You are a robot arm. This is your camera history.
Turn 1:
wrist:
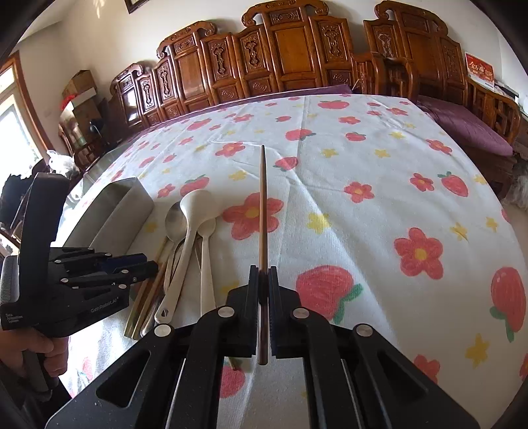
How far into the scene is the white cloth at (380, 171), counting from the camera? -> 0.225 meters
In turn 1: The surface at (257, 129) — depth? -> 0.391 meters
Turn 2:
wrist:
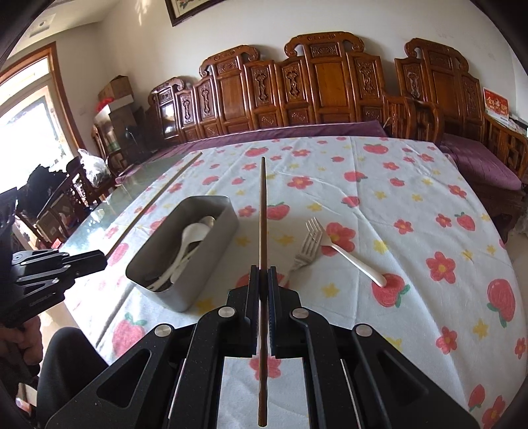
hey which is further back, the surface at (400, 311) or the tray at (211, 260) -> The tray at (211, 260)
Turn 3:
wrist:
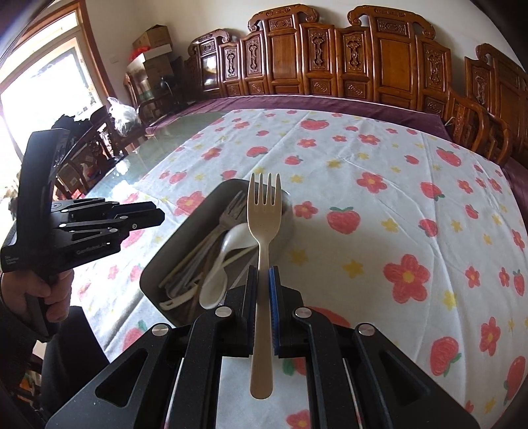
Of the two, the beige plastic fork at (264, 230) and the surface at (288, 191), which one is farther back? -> The surface at (288, 191)
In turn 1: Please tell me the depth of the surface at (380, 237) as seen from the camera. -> 0.167 meters
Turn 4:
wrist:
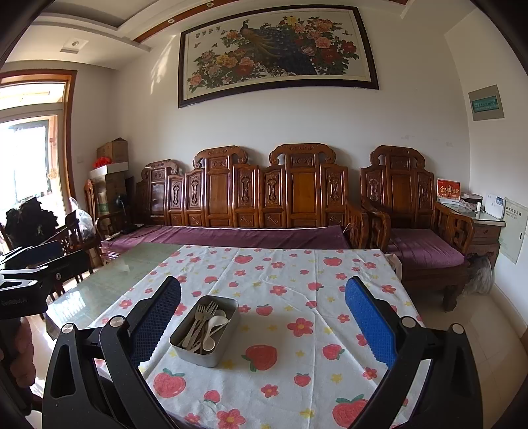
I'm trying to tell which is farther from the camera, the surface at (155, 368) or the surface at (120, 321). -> The surface at (155, 368)
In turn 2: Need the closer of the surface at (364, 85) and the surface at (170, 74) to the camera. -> The surface at (364, 85)
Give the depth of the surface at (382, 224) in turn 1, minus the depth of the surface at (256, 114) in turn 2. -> -1.115 meters
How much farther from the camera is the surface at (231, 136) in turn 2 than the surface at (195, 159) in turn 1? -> 0.970 meters
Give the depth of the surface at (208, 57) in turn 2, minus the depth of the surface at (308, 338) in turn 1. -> 1.109 meters
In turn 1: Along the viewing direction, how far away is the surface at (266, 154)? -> 0.309 meters
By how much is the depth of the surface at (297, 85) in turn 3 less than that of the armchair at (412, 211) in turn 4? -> 0.217 meters
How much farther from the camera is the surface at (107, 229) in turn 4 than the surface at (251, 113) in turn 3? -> 0.901 meters
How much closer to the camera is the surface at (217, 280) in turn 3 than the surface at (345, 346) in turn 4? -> 0.158 meters
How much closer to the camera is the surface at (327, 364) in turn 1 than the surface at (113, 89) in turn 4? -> 1.672 meters
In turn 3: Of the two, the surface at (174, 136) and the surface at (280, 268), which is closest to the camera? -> The surface at (280, 268)
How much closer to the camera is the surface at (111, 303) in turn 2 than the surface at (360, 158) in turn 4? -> 1.147 meters
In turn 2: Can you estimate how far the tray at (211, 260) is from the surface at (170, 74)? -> 1.902 meters
